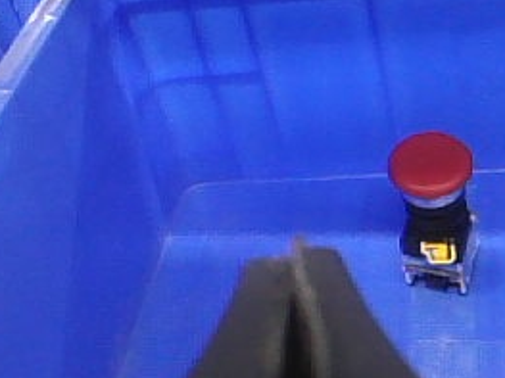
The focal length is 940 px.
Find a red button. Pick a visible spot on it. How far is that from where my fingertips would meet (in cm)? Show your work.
Where the fingertips would meet: pixel (298, 325), depth ≈ 11.7 cm
Red button: pixel (431, 164), depth ≈ 42.9 cm
Ahead = object depth - fingertip depth = 42.9 - 11.7 = 31.2 cm
Right of the fingertips ≈ 6.8 cm
Down from the fingertips ≈ 1.2 cm
Total distance = sqrt(ahead^2 + right^2 + down^2) = sqrt(31.2^2 + 6.8^2 + 1.2^2) = 32.0 cm
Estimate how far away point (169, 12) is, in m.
0.487
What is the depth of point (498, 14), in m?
0.456
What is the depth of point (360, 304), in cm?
9.6
